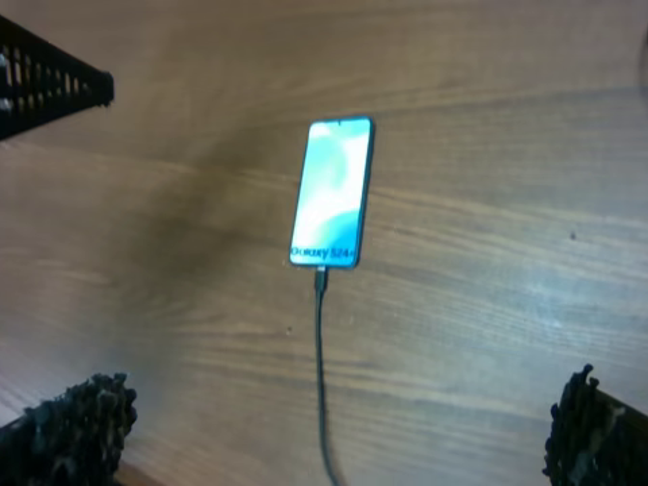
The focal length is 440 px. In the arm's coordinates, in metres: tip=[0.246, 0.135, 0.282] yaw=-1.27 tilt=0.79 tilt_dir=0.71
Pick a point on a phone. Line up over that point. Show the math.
Phone: at (338, 161)
Spot straight below the gripper: (482, 377)
Error right in the picture ≈ -0.127 m
Error up in the picture ≈ 0.212 m
Picture right, in the arm's axes = (cos(yaw), sin(yaw)) = (cos(-1.27), sin(-1.27)) = (0.296, -0.955)
Picture up, in the arm's axes = (-sin(yaw), cos(yaw)) = (0.955, 0.296)
Move = error right * picture right + error up * picture up = -0.127 * (0.296, -0.955) + 0.212 * (0.955, 0.296) = (0.165, 0.184) m
Target = tip + move = (0.246, 0.135) + (0.165, 0.184) = (0.411, 0.319) m
Length of the move = sqrt(0.165^2 + 0.184^2) = 0.247 m
Lined up already (within 0.02 m)? 0.247 >= 0.02, so no
